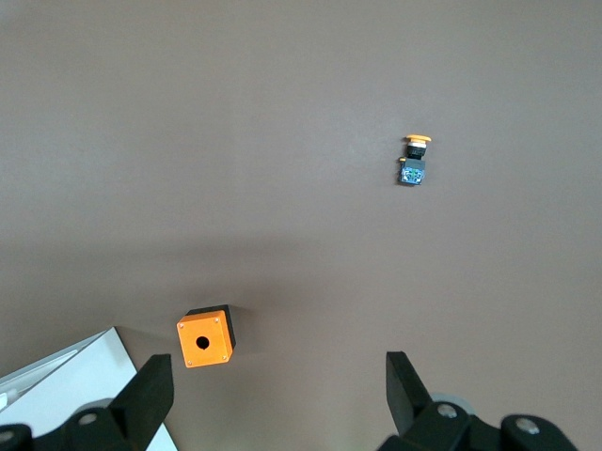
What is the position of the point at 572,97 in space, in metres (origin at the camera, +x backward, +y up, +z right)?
(-0.585, 0.211, 0.437)

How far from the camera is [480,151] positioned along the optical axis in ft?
1.966

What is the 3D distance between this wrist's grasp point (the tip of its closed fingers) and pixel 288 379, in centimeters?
53.9

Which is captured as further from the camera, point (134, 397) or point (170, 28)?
point (170, 28)

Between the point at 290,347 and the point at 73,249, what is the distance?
421 mm

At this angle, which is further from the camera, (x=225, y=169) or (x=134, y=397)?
(x=225, y=169)

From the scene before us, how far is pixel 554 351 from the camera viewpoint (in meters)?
0.638

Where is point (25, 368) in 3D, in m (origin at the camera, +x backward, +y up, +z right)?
(-0.642, -0.253, -0.494)

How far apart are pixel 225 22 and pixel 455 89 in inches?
15.35

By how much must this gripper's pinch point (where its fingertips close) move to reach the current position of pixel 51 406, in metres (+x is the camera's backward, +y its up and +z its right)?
(-0.294, -0.168, -0.309)

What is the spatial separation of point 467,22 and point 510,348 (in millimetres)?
557

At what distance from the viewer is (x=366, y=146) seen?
0.603 meters

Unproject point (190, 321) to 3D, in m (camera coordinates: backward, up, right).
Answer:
(-0.585, -0.153, -0.181)

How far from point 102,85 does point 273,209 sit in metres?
0.353

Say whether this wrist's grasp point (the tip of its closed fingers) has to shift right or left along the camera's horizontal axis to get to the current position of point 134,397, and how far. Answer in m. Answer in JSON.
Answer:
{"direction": "left", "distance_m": 0.044}

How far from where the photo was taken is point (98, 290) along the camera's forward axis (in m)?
0.646

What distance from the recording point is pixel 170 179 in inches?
24.38

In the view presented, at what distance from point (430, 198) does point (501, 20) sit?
0.992 feet

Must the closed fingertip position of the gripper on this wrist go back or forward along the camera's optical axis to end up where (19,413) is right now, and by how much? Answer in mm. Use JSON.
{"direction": "forward", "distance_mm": 251}

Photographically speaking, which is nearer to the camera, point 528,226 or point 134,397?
point 134,397

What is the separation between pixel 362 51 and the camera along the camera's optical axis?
23.03 inches

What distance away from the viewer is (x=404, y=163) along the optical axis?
1.900 feet

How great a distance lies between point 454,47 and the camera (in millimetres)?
580

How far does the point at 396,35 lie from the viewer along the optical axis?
58.0cm

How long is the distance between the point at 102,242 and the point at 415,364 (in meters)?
0.593
